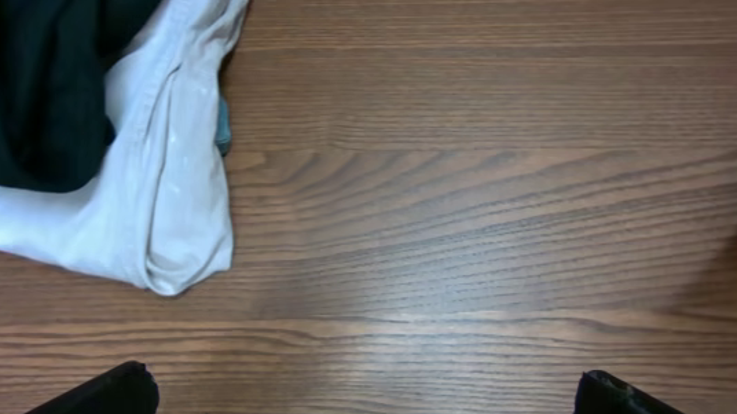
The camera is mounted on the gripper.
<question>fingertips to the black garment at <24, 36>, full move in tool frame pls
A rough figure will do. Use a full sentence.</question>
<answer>The move that takes the tool tip to the black garment at <24, 36>, in its own frame, is 17 centimetres left, 6 centimetres up and 17 centimetres forward.</answer>
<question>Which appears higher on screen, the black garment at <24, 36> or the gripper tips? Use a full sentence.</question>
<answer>The black garment at <24, 36> is higher in the image.</answer>
